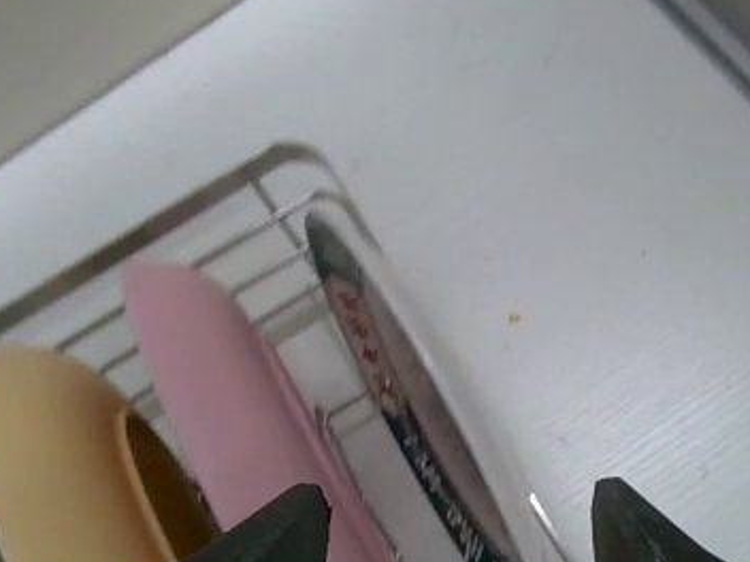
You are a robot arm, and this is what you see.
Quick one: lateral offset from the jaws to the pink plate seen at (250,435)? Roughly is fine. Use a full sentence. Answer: The side-to-side move that centers the gripper on the pink plate is 0.05 meters left.
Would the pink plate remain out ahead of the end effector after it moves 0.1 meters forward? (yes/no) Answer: No.
